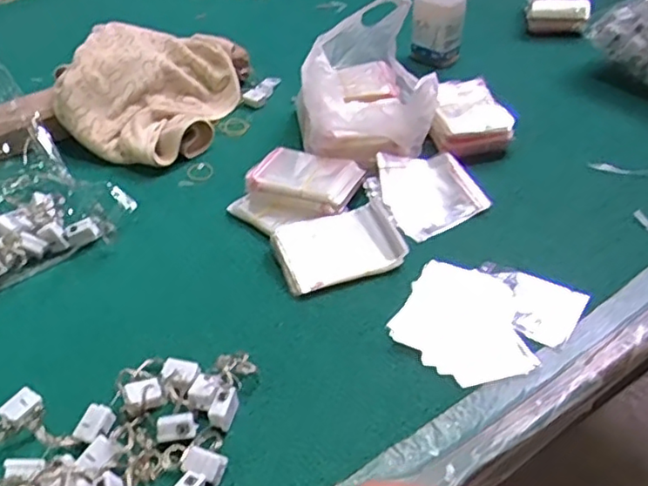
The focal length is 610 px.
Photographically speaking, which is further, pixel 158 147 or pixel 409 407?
pixel 158 147

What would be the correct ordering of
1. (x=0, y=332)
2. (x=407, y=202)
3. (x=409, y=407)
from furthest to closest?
(x=407, y=202) → (x=0, y=332) → (x=409, y=407)

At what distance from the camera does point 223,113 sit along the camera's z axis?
0.80 metres

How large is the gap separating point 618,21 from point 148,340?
0.70 meters

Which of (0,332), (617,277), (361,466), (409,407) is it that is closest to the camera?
(361,466)

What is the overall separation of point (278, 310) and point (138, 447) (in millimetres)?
174

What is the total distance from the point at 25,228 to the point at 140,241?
111 millimetres

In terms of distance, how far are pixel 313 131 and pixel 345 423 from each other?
1.106ft

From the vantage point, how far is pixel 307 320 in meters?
0.52

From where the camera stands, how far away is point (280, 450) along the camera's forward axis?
421 mm

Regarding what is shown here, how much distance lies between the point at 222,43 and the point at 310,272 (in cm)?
41.8

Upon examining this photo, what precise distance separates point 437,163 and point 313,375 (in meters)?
0.31

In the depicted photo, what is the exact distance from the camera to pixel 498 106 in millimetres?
708

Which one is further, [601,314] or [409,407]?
[601,314]

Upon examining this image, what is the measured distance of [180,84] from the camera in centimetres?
79.2

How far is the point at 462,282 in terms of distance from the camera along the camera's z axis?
597 millimetres

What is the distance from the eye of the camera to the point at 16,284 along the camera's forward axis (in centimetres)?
55.6

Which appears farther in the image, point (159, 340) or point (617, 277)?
point (617, 277)

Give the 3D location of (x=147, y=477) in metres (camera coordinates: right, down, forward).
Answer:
(-0.119, 0.158, 0.393)

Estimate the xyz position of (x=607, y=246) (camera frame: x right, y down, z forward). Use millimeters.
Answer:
(261, 5, 597)

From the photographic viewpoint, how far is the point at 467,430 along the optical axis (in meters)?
0.43

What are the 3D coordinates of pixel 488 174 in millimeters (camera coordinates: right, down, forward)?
(169, -69, 664)

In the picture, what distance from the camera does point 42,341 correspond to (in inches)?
19.30
